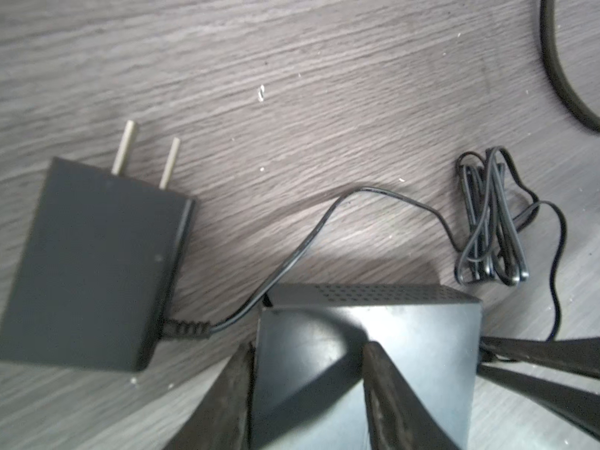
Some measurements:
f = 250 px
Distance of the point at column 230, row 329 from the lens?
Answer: roughly 4.1 in
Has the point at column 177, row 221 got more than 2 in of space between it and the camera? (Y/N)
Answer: Y
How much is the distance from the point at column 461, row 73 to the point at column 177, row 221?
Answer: roughly 6.1 in
